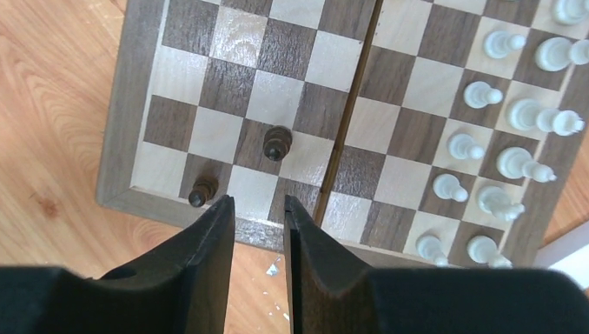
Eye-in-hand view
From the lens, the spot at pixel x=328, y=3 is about 215 mm away.
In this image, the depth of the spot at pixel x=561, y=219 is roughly 277 mm.
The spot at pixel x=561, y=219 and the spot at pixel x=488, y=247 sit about 75 mm from each other.
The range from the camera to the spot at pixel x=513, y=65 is 226 mm.
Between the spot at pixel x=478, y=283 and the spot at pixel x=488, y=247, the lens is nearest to the spot at pixel x=478, y=283.
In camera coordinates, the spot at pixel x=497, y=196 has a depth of 234 mm.
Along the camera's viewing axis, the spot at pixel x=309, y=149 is 236 mm out.
